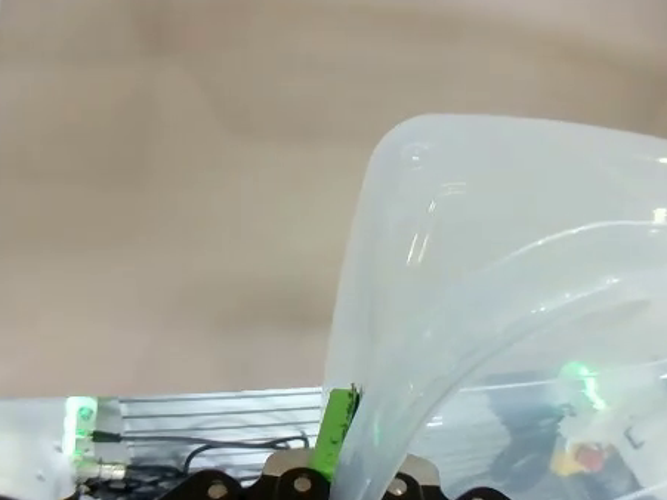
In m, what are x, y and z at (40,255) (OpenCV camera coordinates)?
(-0.183, 0.000, 0.301)

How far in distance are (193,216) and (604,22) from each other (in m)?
0.294

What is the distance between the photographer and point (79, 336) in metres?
0.342

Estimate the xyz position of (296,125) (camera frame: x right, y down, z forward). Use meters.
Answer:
(-0.021, -0.071, 0.300)

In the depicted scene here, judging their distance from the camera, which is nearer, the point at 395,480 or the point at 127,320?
the point at 395,480

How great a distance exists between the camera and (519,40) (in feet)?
0.981

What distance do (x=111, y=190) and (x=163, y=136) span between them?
4.5 cm

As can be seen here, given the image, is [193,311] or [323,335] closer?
[193,311]

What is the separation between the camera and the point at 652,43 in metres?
0.317

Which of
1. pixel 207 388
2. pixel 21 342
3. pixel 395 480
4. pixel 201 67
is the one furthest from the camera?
pixel 207 388

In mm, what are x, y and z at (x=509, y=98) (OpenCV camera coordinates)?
(112, -98, 321)

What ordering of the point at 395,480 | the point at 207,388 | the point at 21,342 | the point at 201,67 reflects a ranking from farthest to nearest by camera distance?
the point at 207,388 → the point at 21,342 → the point at 201,67 → the point at 395,480

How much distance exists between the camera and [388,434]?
10.4 cm

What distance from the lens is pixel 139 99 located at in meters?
0.268

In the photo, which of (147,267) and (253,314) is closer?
(147,267)

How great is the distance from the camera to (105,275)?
12.69 inches

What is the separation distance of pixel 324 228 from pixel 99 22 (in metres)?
0.185

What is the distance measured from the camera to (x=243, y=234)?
0.332m

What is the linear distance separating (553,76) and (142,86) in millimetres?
250

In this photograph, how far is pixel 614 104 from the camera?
34.0 cm

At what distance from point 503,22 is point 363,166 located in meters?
0.124

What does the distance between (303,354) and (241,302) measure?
0.073 metres

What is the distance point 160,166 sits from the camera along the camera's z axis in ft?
0.959
